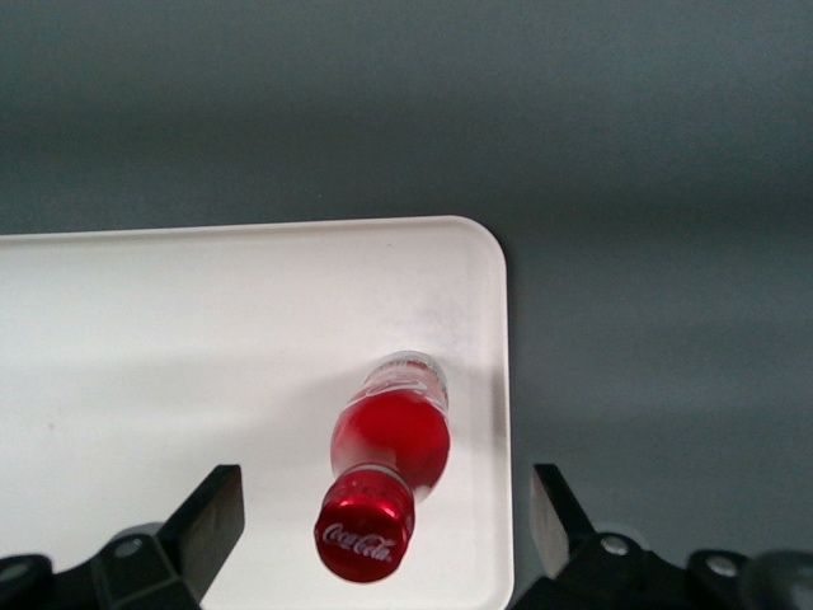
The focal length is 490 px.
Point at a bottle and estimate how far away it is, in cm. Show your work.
Location: (390, 432)
Opposite edges: (331, 441), (430, 488)
Size in the image = √((430 - 331)² + (488 - 441)²) = 110 px
True size ≈ 4.2 cm
Distance from the camera = focal length · true size / size in the image = 490 · 4.2 / 110 = 18.7 cm
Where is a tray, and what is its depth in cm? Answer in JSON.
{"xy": [168, 355], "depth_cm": 32.3}
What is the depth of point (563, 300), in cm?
31.2
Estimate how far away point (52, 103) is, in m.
0.317
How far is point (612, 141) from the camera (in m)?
0.305
